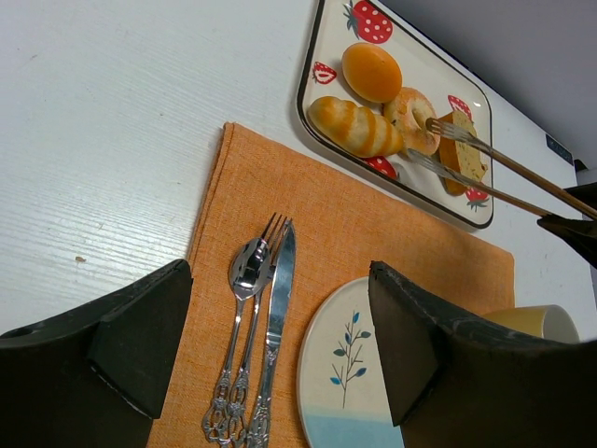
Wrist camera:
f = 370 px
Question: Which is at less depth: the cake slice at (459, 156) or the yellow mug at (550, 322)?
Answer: The yellow mug is closer.

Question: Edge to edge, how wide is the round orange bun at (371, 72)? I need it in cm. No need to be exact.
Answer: I'd put it at 6 cm.

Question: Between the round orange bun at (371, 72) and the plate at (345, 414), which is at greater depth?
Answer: The round orange bun is more distant.

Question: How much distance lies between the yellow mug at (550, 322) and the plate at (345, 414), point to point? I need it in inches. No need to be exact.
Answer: About 10 in.

